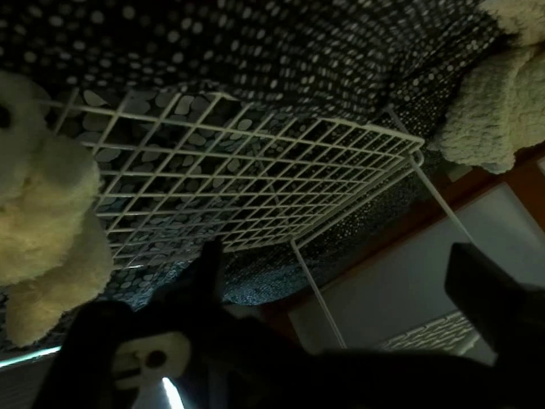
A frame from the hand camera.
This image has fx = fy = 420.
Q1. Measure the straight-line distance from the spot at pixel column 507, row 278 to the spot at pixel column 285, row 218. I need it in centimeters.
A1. 41.9 centimeters

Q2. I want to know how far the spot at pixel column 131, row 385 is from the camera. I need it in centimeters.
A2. 10.9 centimeters

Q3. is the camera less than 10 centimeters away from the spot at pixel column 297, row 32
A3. no

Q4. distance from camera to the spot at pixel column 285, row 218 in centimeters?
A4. 54.3 centimeters

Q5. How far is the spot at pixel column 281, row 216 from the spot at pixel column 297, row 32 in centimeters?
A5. 32.4 centimeters

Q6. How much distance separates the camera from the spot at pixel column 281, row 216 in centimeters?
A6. 52.7 centimeters

